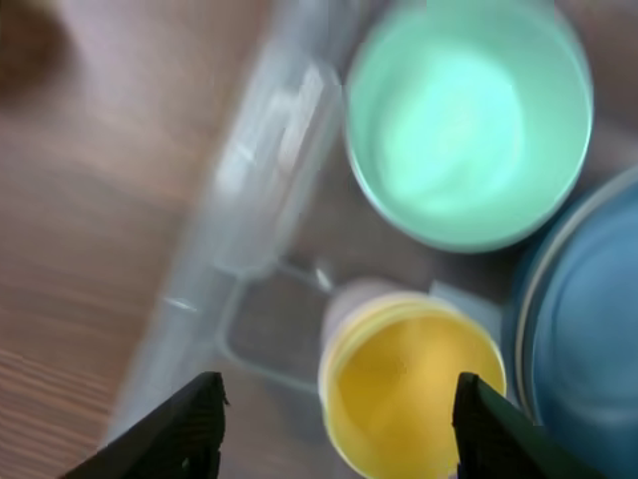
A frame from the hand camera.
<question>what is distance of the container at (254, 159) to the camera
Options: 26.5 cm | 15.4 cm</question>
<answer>26.5 cm</answer>
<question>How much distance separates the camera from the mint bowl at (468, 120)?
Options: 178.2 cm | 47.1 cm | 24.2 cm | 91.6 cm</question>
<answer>24.2 cm</answer>
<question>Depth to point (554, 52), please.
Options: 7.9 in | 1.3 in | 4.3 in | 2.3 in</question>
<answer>7.9 in</answer>
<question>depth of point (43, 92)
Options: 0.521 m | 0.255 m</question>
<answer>0.255 m</answer>
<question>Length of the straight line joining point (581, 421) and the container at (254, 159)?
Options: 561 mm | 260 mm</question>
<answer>260 mm</answer>
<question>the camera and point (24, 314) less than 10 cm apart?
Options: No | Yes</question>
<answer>No</answer>
